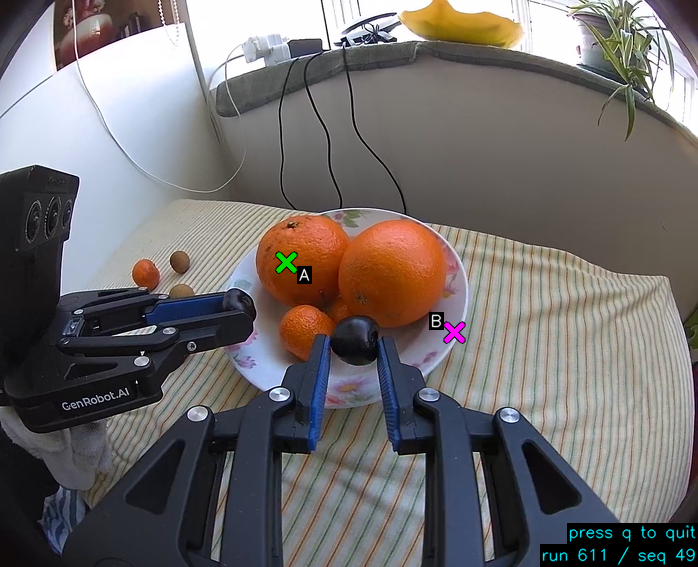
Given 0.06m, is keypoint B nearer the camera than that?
No.

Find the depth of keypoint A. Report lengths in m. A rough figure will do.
0.17

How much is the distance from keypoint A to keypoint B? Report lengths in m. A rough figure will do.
0.11

